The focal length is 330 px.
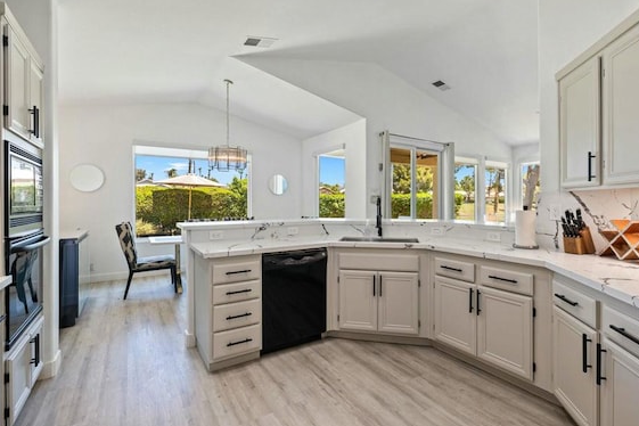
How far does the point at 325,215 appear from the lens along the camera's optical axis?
634cm

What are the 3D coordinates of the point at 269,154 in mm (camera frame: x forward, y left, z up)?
(6576, 971, 1160)

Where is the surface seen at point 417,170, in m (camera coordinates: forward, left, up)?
(5.42, -1.63, 0.71)

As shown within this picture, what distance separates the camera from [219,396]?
2238mm

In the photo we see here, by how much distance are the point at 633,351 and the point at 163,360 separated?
2961mm

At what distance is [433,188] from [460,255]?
3358 mm

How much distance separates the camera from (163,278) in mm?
5572

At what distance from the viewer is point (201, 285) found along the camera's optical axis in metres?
2.76

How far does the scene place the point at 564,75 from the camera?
7.19 feet

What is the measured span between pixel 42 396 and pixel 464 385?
276 cm

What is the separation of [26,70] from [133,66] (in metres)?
2.04

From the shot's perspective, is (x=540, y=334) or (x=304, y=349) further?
(x=304, y=349)

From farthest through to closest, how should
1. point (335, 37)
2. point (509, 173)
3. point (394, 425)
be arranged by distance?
point (509, 173) > point (335, 37) > point (394, 425)

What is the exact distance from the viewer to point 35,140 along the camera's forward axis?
218 centimetres

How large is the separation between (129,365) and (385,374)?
6.45 ft

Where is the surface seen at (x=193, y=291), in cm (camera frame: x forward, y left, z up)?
(294, 107, -66)

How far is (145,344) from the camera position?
3.07 metres

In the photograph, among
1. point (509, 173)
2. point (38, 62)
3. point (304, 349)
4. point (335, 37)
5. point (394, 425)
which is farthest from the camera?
point (509, 173)

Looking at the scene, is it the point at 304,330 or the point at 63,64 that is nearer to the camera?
the point at 304,330

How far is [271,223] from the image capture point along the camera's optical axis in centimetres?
326

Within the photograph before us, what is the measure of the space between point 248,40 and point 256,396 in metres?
3.23

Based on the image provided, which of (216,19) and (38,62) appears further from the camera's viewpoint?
(216,19)

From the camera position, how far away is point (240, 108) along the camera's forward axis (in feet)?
19.0
